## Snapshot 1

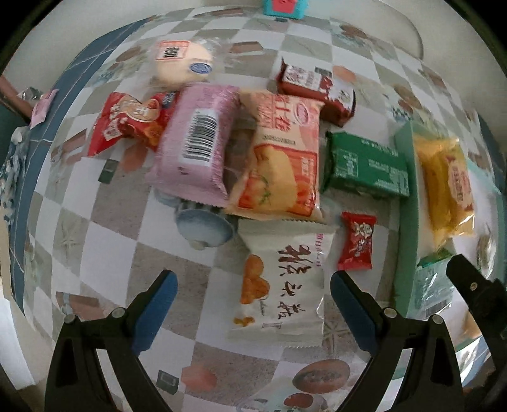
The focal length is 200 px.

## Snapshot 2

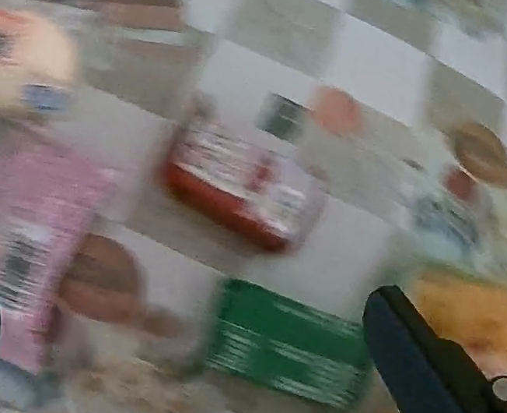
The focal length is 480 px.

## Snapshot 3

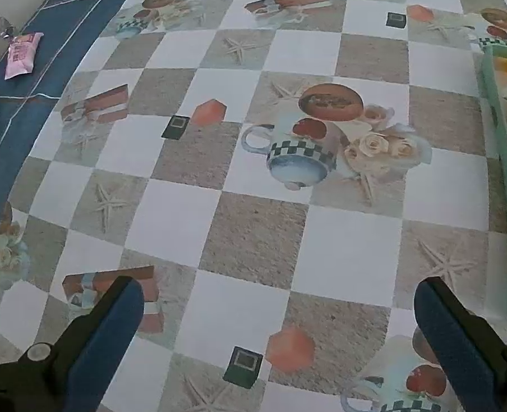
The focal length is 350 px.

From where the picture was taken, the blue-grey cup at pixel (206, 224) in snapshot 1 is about 5 inches away.
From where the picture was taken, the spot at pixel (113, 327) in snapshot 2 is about 9 inches away.
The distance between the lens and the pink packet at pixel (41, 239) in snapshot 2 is 7 inches.
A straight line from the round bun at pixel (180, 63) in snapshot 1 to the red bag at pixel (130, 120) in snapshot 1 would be 3 inches long.
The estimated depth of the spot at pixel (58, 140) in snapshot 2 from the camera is 9 inches.
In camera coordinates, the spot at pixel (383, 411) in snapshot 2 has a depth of 8 inches.
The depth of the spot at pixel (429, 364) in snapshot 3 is 7 inches.
